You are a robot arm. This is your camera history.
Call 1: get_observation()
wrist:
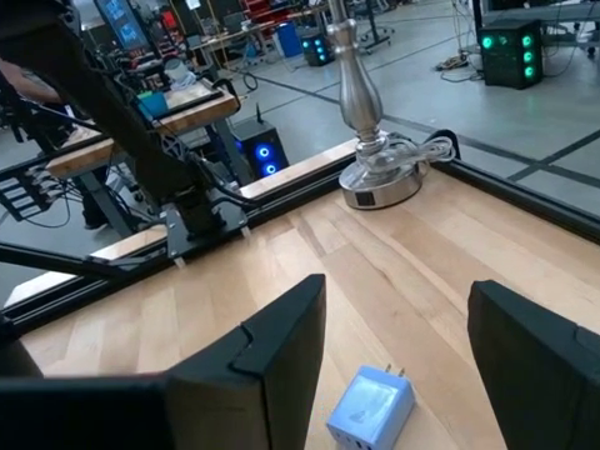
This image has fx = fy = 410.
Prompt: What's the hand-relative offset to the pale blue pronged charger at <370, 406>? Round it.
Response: 0.00 meters to the left, 0.18 meters down and 0.13 meters forward

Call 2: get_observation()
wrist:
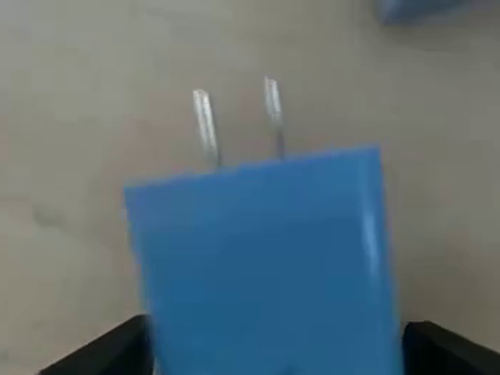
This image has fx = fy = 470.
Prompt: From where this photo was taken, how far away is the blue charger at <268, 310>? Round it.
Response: about 0.09 meters

